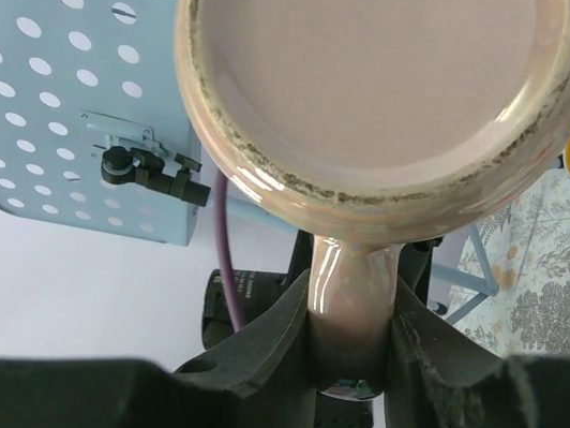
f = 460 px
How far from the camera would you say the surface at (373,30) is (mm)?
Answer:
82mm
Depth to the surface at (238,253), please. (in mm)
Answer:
762mm
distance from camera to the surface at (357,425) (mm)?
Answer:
324mm
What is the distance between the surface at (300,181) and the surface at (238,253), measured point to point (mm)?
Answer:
686mm
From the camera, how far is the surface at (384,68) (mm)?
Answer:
82mm
